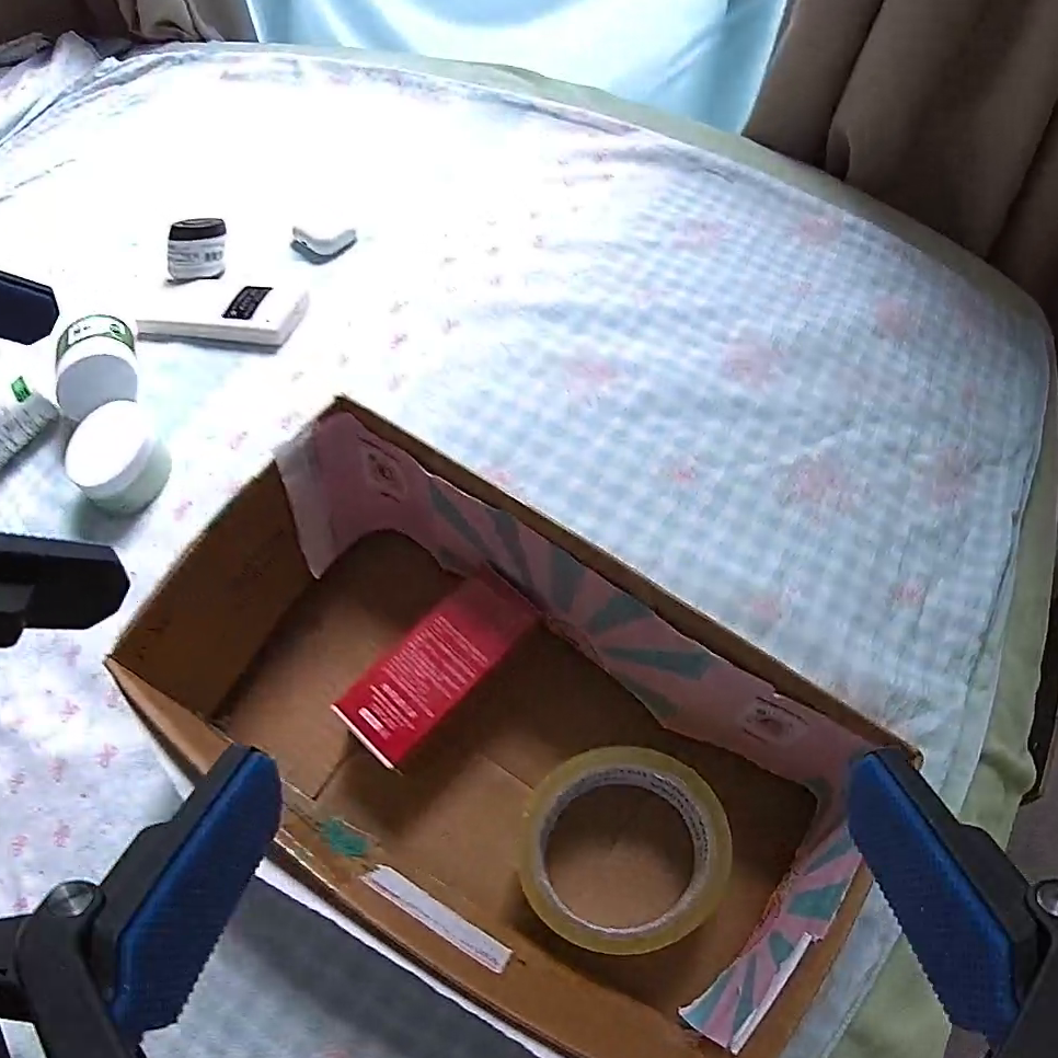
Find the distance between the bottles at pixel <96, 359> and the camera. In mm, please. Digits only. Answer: 380
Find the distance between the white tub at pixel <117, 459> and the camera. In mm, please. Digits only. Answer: 362
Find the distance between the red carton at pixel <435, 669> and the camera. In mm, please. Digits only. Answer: 308
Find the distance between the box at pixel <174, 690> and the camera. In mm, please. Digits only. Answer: 287
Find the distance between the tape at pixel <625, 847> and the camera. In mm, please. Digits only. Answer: 308
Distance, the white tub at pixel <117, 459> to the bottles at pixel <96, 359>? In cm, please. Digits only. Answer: 9.2
